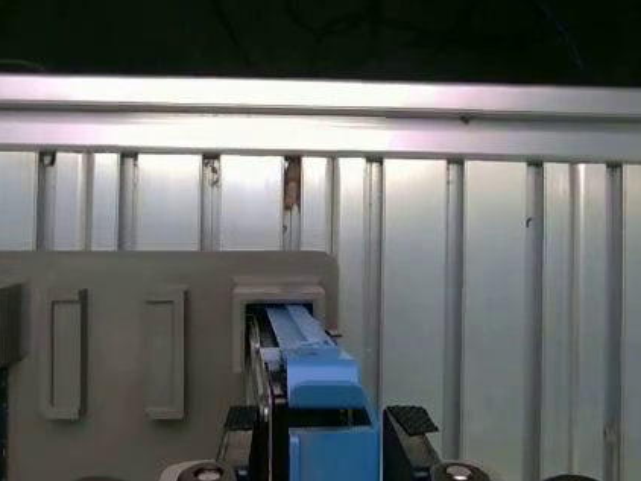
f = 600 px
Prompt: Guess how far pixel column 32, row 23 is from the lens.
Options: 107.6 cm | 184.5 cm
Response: 107.6 cm

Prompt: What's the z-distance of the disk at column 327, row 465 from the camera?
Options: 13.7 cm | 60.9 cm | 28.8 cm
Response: 13.7 cm

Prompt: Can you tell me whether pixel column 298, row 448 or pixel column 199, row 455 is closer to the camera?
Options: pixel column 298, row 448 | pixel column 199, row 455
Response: pixel column 298, row 448

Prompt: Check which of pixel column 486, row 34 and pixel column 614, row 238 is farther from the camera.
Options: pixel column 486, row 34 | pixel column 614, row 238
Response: pixel column 486, row 34

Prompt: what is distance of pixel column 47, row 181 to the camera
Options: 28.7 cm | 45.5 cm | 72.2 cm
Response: 28.7 cm

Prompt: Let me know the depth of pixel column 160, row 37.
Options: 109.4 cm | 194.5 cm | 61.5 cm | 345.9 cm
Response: 109.4 cm

